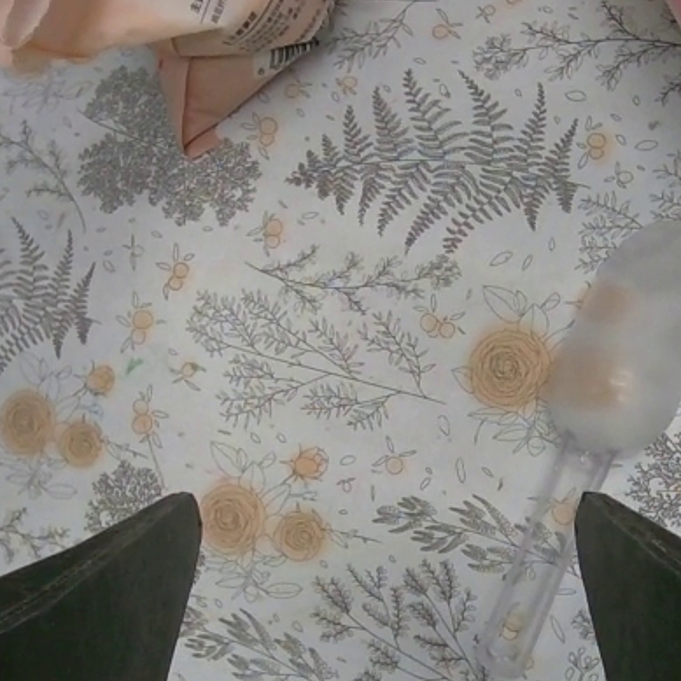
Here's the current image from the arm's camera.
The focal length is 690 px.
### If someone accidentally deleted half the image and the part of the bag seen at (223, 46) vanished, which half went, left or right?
left

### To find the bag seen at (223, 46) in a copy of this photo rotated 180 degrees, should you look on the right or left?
right

